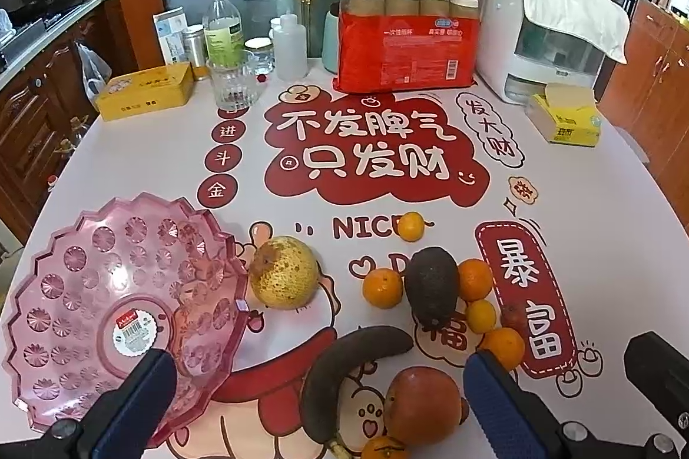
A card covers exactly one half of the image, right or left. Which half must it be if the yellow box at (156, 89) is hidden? left
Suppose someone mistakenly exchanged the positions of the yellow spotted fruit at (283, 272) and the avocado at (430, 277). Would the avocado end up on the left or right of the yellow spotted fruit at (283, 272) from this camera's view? left
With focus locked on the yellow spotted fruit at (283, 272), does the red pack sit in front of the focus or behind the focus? behind the focus
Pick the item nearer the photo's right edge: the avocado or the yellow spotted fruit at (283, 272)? the avocado
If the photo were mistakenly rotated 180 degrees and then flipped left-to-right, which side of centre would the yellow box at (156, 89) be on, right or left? left
